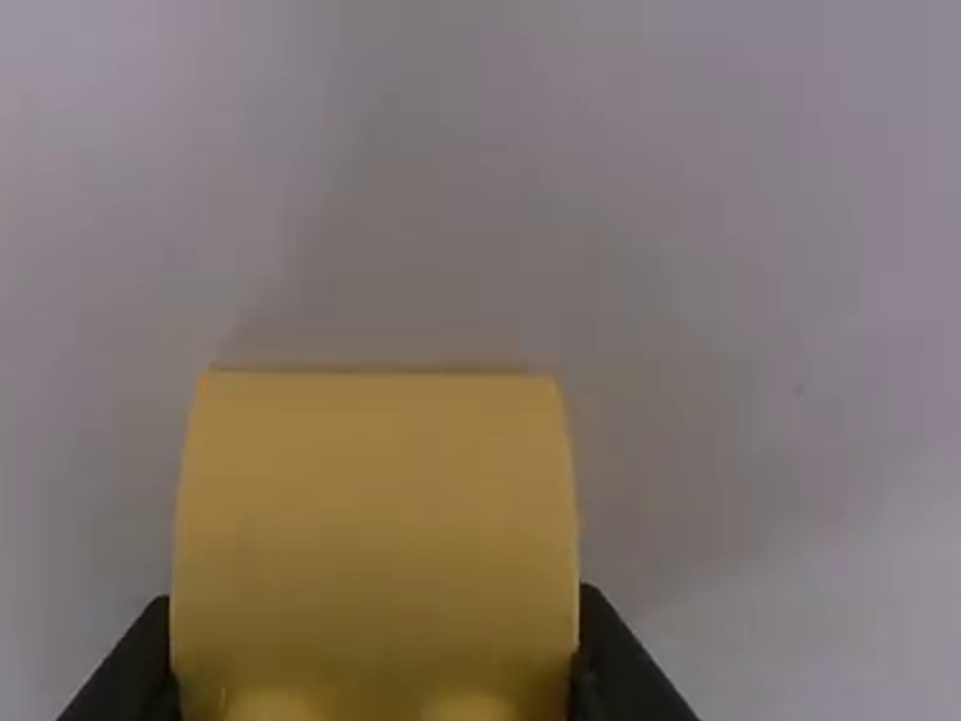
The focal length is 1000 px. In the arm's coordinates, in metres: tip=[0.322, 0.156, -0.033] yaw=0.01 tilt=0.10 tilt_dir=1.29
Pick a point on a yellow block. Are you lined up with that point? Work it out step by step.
Yellow block: pixel (380, 512)
Going straight down, the gripper lands at: (369, 648)
Error right in the picture ≈ 0.001 m
Error up in the picture ≈ 0.022 m
Picture right, in the arm's axes = (cos(yaw), sin(yaw)) = (cos(0.01), sin(0.01)) = (1.000, 0.010)
Picture up, in the arm's axes = (-sin(yaw), cos(yaw)) = (-0.010, 1.000)
Move = error right · picture right + error up · picture up = 0.001 · (1.000, 0.010) + 0.022 · (-0.010, 1.000) = (0.001, 0.022) m
Goal = tip + move = (0.322, 0.156) + (0.001, 0.022) = (0.323, 0.178) m
Distance to move = √(0.001² + 0.022²) = 0.022 m
Lined up (within 0.02 m)? 0.022 ≥ 0.02, so no
